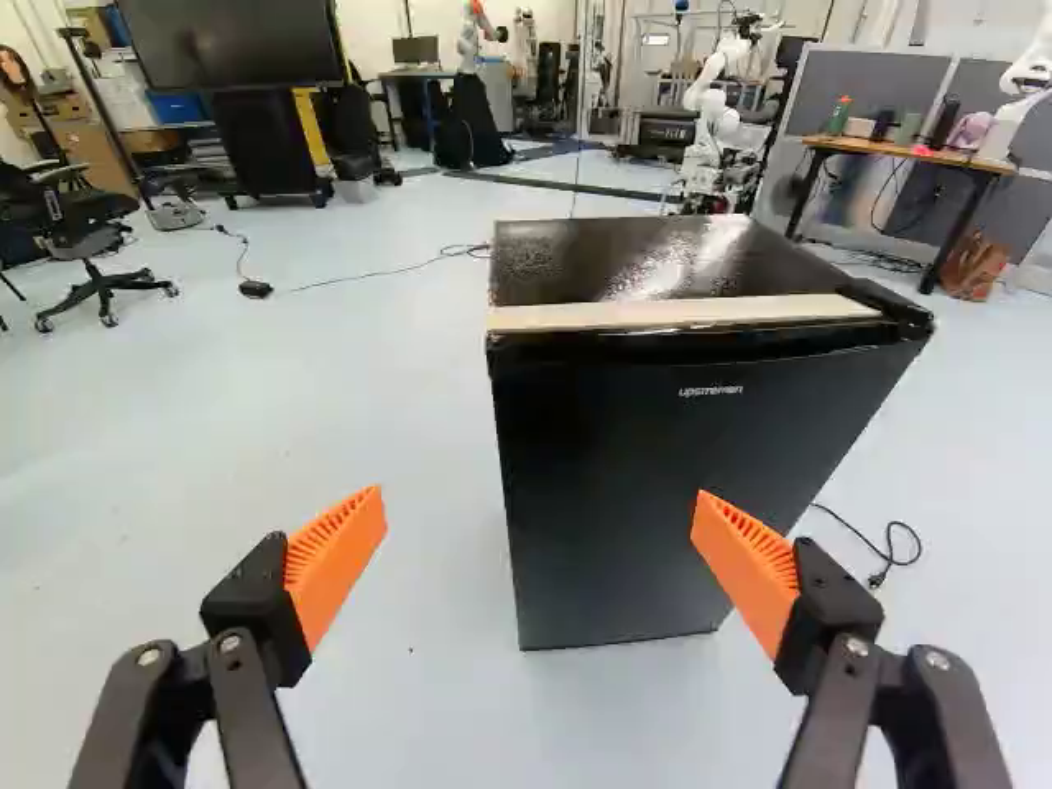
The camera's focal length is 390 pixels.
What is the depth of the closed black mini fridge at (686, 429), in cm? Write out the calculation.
Real span ~ 46.3 cm
Edges: (496, 436), (866, 423)
Apparent span = sqrt((866 - 496)**2 + (436 - 423)**2) = 370 px
Distance = focal length * real span / apparent span = 390 * 46.3 / 370 = 48.8 cm
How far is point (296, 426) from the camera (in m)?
1.47
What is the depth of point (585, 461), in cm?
49.0
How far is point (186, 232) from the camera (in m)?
3.39
